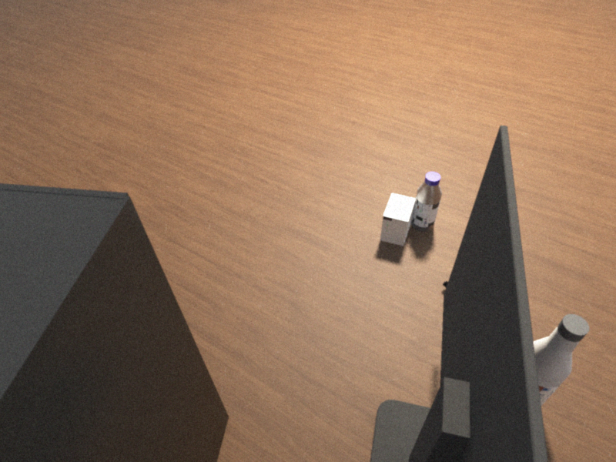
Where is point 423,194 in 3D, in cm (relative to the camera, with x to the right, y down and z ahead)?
(24.1, -7.6, 89.5)

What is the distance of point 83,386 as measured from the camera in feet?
1.02

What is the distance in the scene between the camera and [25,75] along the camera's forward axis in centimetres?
156.1

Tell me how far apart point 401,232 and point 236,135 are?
59.9 cm

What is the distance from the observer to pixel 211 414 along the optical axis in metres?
0.61

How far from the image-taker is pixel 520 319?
317mm

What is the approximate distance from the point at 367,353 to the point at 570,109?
1029 millimetres

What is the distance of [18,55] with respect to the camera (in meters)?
1.69

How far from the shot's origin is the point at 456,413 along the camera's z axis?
1.365 feet

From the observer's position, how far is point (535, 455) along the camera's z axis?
0.25 m

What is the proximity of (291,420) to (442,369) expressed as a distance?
0.25 metres

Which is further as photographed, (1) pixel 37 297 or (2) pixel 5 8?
(2) pixel 5 8

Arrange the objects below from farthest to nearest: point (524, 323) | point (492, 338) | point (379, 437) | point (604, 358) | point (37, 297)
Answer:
point (604, 358) > point (379, 437) > point (492, 338) > point (524, 323) > point (37, 297)

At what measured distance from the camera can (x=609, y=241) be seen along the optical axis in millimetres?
924

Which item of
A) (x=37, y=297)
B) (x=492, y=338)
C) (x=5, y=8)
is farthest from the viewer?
(x=5, y=8)

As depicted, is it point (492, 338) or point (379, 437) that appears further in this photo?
point (379, 437)

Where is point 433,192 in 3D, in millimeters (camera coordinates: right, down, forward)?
(258, -80, 886)

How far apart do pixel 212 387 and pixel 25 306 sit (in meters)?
0.37

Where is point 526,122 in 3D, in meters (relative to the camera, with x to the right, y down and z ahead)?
(0.631, -0.315, 1.245)

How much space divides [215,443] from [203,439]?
0.06m

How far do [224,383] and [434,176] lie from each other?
1.854 feet

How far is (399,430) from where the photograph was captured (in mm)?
665
